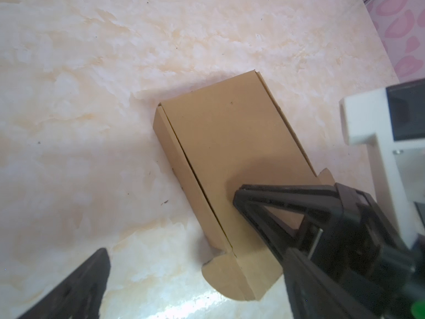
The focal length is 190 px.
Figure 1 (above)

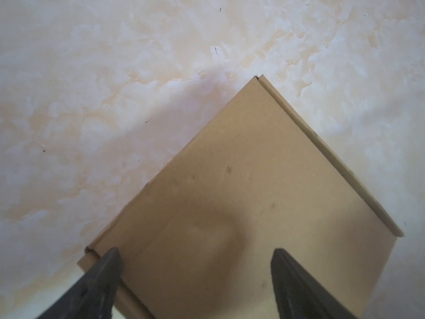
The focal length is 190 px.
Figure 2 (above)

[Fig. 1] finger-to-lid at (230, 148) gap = 13.0 cm.
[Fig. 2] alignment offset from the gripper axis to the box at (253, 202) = 3.7 cm to the right, then 1.0 cm up.
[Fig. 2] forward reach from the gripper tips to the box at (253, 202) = 2.8 cm.
